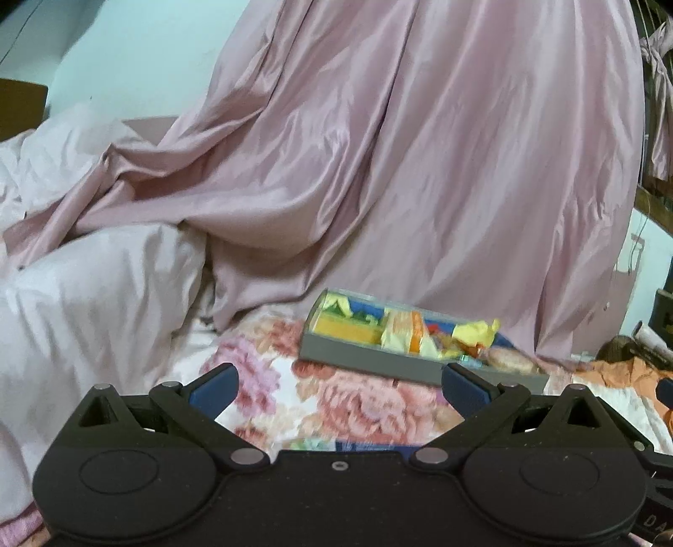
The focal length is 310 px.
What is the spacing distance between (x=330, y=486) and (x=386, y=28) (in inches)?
29.21

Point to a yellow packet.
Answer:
(345, 330)

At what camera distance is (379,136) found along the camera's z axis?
496 millimetres

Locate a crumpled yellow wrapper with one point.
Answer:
(475, 330)

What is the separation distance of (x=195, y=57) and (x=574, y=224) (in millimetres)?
1076

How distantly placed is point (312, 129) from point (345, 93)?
0.342ft

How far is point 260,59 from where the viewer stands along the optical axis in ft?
1.330

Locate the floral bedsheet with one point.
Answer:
[358, 404]

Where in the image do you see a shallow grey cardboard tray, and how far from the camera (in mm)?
(366, 358), 358 mm

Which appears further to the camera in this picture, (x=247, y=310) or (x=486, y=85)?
(x=486, y=85)

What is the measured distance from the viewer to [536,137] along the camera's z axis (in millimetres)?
510

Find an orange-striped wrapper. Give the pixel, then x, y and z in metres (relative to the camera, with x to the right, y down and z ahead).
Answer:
(406, 335), at (0.082, 0.054, 0.379)

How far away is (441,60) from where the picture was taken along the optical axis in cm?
47.1

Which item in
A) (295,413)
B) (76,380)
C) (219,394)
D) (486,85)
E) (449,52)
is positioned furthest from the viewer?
(486,85)

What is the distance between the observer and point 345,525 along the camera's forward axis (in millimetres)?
40

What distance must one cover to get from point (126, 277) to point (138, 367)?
95mm

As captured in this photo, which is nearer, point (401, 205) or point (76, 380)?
point (76, 380)

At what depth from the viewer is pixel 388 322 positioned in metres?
0.415

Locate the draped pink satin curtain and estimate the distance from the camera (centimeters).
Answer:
[421,168], 62.2 centimeters

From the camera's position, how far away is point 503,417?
0.228 ft

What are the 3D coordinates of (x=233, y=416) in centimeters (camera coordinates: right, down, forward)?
(-12.0, 14.1, 32.0)

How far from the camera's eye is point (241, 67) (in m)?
0.406

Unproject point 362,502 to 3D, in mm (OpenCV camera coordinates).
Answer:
(4, 36, 45)
